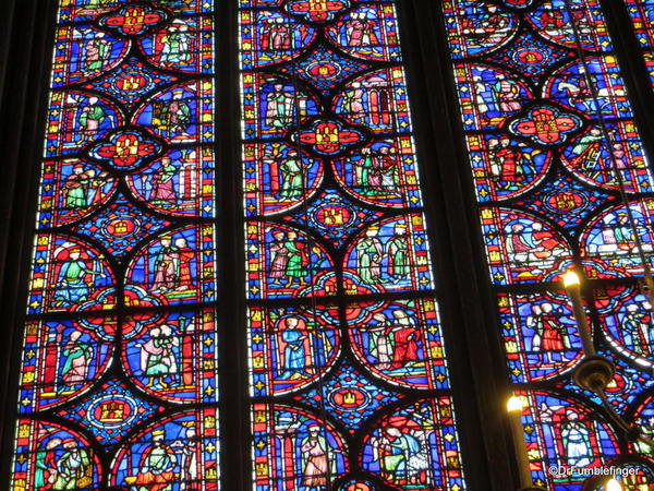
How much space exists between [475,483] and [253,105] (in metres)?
3.52

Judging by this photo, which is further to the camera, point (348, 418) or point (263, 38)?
point (263, 38)

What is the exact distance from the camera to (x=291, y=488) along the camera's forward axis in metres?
7.29

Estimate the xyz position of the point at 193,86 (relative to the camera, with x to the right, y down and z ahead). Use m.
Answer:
(-1.05, -1.25, 9.34)

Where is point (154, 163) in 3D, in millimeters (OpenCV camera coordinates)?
(-1296, -618, 8898)

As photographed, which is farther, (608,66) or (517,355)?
(608,66)

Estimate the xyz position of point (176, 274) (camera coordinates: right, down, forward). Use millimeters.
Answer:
(-1057, 202, 8305)

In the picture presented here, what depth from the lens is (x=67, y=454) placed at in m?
7.49

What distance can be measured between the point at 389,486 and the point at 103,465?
1.80 metres

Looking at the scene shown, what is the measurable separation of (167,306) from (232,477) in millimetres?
1410

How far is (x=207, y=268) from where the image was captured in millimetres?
8305

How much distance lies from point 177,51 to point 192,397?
321 cm

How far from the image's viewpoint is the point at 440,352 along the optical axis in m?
7.83

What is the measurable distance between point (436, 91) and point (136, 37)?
8.36ft

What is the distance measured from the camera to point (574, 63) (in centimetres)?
935

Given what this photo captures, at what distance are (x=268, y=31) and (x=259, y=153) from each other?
1348 mm

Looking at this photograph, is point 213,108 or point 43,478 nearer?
point 43,478

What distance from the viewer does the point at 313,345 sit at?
25.9 ft

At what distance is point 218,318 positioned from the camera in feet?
26.3

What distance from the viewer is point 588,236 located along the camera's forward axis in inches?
329

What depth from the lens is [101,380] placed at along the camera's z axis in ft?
25.6
